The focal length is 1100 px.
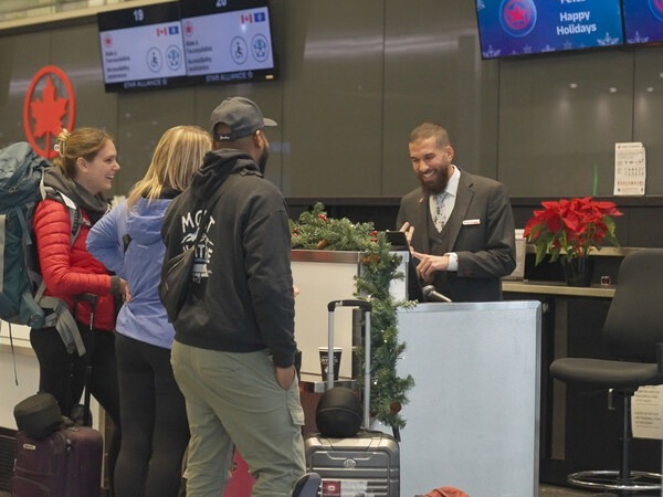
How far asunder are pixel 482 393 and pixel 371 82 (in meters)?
3.55

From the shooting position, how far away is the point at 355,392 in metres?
3.29

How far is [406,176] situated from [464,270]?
268cm

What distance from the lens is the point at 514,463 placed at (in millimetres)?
3698

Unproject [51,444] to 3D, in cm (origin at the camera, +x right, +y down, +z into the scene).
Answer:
(-96, 67, 376)

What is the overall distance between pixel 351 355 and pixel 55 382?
1.10 metres

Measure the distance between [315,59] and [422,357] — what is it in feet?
12.7

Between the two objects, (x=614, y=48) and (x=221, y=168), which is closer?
(x=221, y=168)

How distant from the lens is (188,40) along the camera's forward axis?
766 cm

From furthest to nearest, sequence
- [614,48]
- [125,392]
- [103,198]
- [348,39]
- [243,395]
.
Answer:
1. [348,39]
2. [614,48]
3. [103,198]
4. [125,392]
5. [243,395]

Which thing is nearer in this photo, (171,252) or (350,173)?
(171,252)

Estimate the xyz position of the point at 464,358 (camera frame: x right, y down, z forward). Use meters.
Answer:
(0.44, 0.36, 3.63)

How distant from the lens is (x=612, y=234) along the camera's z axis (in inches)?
203

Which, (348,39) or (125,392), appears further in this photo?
(348,39)

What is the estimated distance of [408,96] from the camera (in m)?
6.68

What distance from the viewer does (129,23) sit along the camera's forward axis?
26.2ft

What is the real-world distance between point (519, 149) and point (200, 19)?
2628mm

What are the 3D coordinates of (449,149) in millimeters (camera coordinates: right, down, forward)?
(460, -387, 4336)

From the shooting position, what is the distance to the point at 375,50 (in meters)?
6.84

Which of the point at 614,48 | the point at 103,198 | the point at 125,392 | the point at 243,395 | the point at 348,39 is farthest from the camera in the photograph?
the point at 348,39

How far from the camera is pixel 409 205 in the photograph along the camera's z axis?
4479mm

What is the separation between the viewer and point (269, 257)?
2629 millimetres

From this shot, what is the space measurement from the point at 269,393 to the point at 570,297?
2660 millimetres
